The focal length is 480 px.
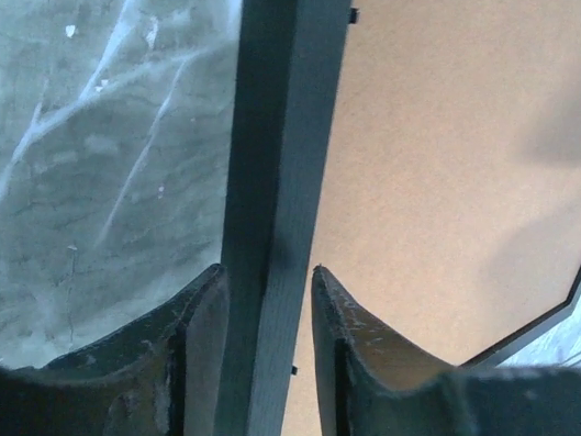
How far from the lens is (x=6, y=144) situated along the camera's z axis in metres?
0.11

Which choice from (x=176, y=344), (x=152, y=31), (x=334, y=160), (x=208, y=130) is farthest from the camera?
(x=334, y=160)

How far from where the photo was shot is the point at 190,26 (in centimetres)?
12.9

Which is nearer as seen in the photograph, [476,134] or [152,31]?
[152,31]

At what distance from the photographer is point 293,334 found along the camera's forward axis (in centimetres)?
18.1

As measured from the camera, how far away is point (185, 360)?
0.265 ft

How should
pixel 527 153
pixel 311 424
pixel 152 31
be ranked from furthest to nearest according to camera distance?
1. pixel 527 153
2. pixel 311 424
3. pixel 152 31

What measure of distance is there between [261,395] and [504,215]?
0.19m

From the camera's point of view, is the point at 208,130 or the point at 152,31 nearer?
the point at 152,31

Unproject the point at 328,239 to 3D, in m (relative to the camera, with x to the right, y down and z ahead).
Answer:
(0.016, 0.009, 0.194)

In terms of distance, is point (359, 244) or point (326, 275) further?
point (359, 244)

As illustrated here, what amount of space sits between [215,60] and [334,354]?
0.308 ft

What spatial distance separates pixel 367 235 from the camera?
0.21 metres

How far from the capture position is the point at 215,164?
151 millimetres

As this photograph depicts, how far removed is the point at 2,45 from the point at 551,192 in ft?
1.08

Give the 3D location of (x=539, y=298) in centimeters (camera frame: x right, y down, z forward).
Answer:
(20.8, 6.7, 39.4)

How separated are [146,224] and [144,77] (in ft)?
0.14

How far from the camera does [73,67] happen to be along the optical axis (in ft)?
0.38

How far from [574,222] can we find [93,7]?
15.19 inches

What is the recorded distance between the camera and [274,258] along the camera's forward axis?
0.16 m

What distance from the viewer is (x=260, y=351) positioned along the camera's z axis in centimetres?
17.1

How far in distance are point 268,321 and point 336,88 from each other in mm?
82

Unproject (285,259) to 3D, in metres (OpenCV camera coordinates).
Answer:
(-0.002, 0.014, 0.162)
